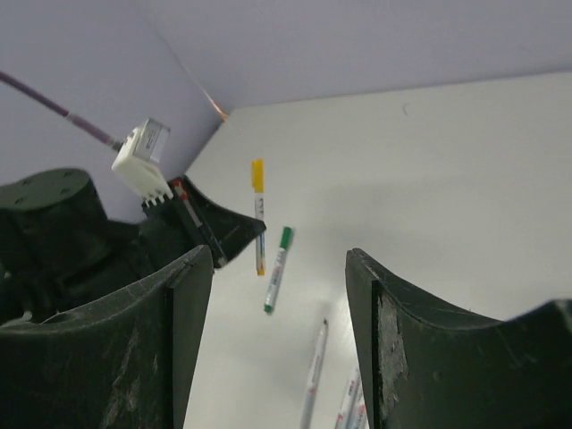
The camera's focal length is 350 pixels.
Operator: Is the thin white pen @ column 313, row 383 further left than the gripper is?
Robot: Nope
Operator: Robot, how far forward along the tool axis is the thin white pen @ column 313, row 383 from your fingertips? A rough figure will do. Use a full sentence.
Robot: Looking down the gripper's axis, the fingertips are behind the thin white pen @ column 313, row 383 by 0.02 meters.
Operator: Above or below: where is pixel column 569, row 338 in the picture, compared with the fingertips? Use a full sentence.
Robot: In the picture, pixel column 569, row 338 is below the fingertips.
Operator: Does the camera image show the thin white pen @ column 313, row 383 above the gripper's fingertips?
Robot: Nope.
